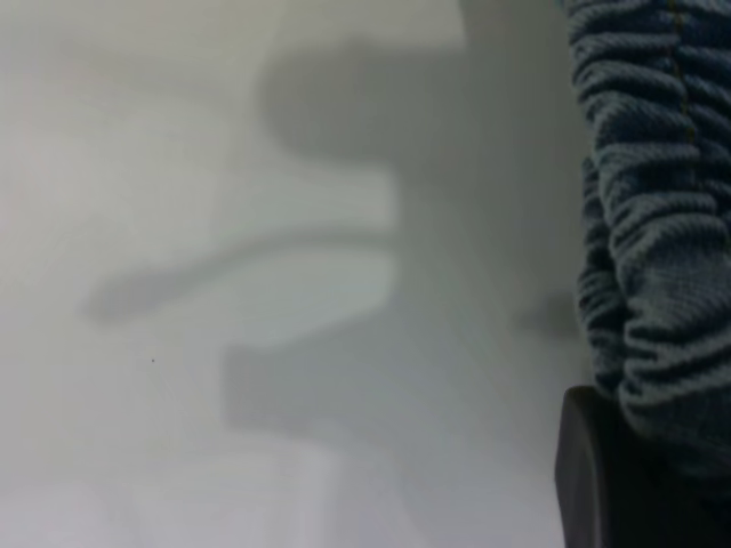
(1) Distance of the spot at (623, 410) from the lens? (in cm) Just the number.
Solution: 10.7
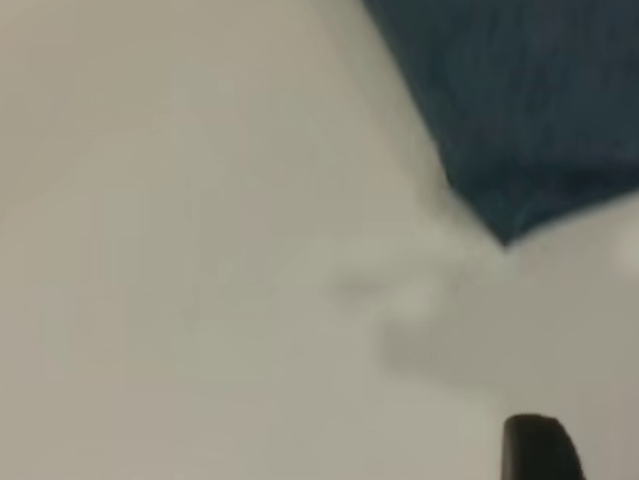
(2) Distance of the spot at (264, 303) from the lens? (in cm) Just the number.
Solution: 43.2
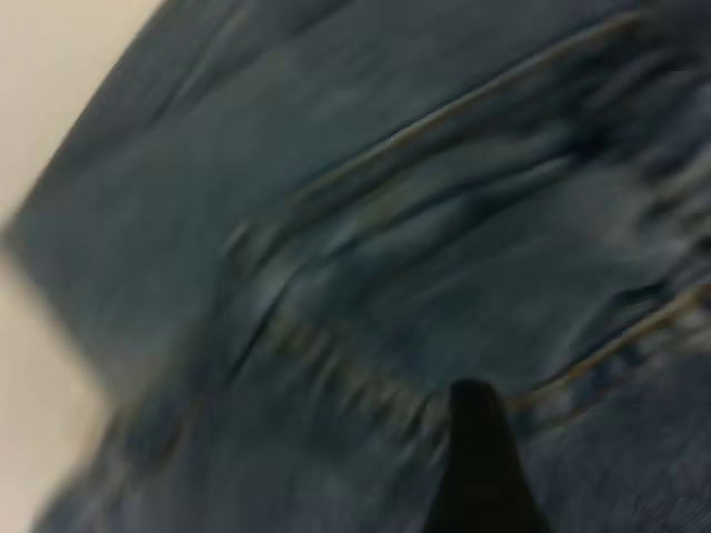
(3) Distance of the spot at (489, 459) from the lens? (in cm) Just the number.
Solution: 9.7
